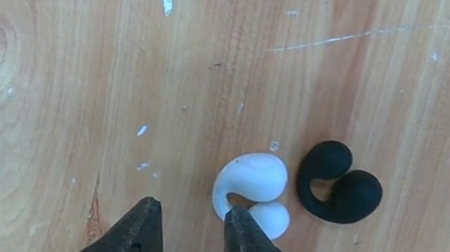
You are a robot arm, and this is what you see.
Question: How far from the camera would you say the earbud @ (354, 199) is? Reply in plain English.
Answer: The distance from the camera to the earbud @ (354, 199) is 15.8 centimetres.

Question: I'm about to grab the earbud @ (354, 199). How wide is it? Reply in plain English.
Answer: The physical width of the earbud @ (354, 199) comes out to 2.6 centimetres.

